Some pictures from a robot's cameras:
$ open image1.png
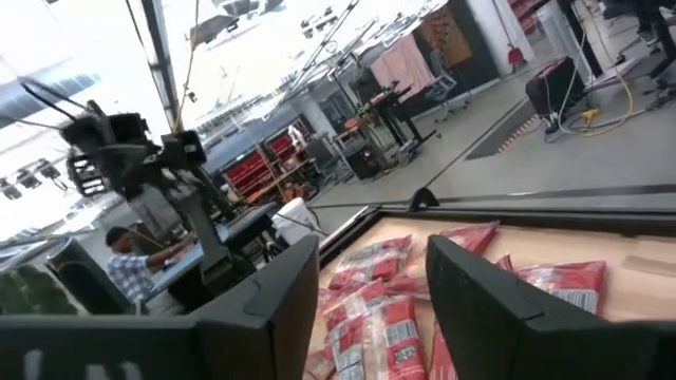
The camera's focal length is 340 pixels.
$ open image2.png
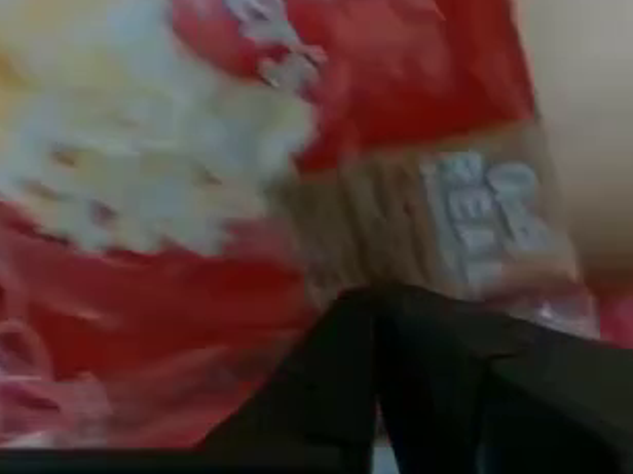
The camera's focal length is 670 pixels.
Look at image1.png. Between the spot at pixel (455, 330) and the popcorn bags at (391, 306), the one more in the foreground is the spot at pixel (455, 330).
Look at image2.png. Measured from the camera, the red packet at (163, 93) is 10 cm away.
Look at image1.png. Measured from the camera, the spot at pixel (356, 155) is 486 cm away.
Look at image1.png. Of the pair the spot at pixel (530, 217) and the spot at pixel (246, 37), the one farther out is the spot at pixel (246, 37).
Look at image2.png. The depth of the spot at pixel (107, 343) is 11 cm.
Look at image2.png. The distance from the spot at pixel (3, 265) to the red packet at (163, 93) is 4 cm.
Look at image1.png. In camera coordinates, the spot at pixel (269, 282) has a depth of 7 cm.
